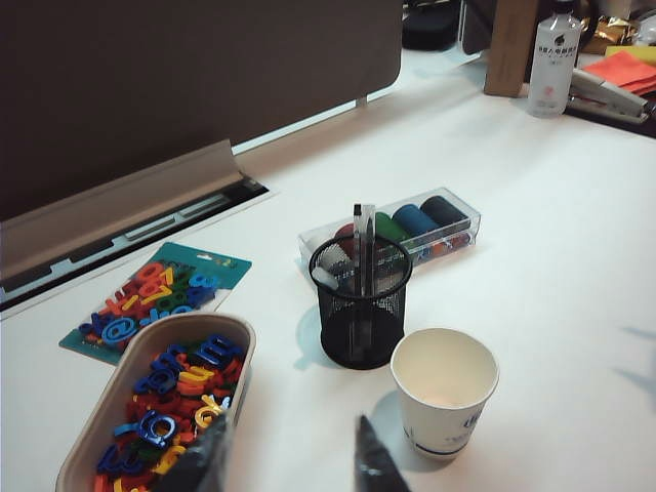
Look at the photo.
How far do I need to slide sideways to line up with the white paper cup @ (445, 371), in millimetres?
Right 96 mm.
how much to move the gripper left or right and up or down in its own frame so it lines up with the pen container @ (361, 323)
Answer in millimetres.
Right 28 mm, down 173 mm.
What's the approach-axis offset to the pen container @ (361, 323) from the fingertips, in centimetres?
Approx. 25.5 cm.
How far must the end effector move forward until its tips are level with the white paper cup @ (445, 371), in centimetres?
Approx. 22.0 cm.
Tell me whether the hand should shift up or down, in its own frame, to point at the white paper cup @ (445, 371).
Down.
